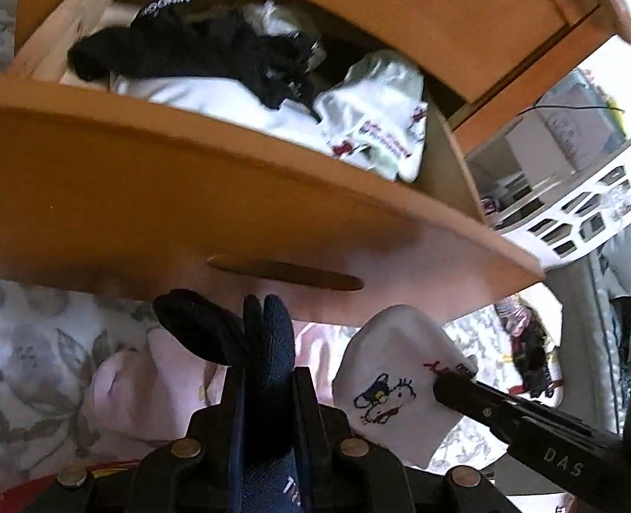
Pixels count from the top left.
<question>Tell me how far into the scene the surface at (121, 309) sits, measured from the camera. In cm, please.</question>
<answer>About 31.2 centimetres from the camera.</answer>
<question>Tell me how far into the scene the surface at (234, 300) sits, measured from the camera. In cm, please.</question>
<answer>About 22.9 centimetres from the camera.</answer>
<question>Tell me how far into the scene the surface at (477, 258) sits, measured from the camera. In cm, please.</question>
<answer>About 21.3 centimetres from the camera.</answer>
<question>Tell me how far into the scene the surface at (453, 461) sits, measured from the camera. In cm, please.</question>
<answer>About 48.6 centimetres from the camera.</answer>
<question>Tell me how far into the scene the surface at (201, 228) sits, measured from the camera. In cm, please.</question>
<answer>About 15.4 centimetres from the camera.</answer>
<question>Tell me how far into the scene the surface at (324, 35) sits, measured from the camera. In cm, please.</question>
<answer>About 34.4 centimetres from the camera.</answer>
